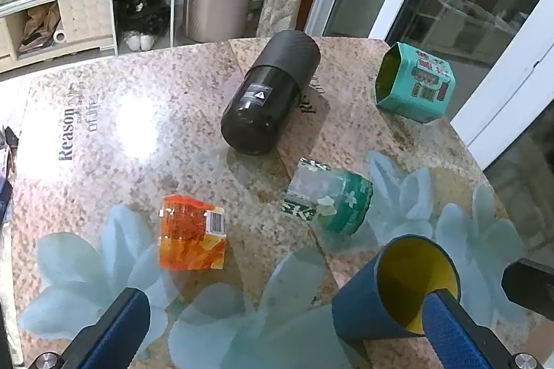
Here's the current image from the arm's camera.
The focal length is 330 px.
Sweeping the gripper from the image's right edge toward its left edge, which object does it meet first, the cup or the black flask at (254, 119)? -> the cup
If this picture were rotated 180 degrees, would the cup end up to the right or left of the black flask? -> left
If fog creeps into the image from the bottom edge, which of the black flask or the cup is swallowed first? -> the cup
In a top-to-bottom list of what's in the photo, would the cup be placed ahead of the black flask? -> no
